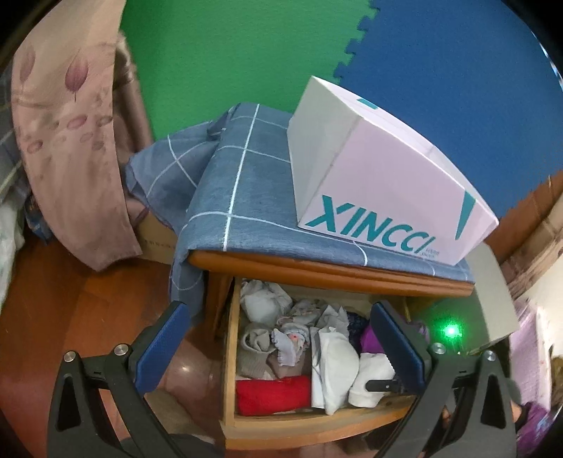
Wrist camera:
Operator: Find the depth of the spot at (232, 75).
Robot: Approximately 15.9 inches.
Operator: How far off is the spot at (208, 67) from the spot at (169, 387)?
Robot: ~31.7 inches
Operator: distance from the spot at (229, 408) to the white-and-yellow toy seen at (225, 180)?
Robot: I can't tell, because I don't see any white-and-yellow toy.
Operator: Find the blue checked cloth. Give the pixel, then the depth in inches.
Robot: (246, 183), 8.5 inches
